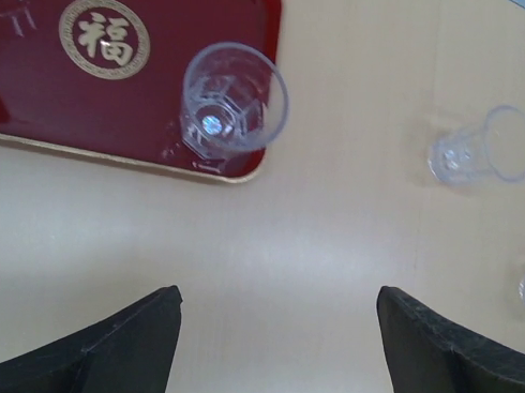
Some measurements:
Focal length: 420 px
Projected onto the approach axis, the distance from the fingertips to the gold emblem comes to 210 millimetres.
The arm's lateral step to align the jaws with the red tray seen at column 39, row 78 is 159 millimetres left.
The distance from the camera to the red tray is 267 millimetres.
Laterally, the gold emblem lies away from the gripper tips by 123 millimetres left.
